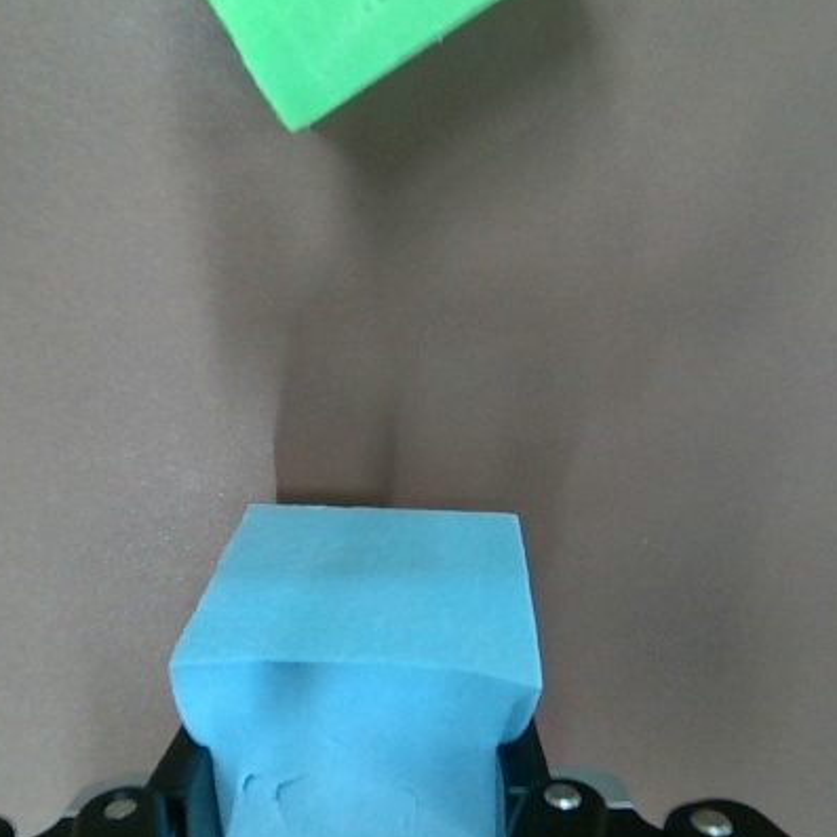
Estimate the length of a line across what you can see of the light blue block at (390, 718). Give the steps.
Physical size ~ 5.4 cm
Opposite edges: (184, 718), (530, 718)
Size in the image = 530 - 184 = 346 px
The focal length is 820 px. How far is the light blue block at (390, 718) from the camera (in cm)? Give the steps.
Depth = focal length * physical size / size in the image = 820 * 5.4 / 346 = 12.8 cm
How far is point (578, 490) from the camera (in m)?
0.200
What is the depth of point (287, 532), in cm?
16.3
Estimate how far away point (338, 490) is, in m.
0.196
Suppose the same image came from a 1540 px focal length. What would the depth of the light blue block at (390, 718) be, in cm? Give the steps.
Depth = focal length * physical size / size in the image = 1540 * 5.4 / 346 = 24.0 cm
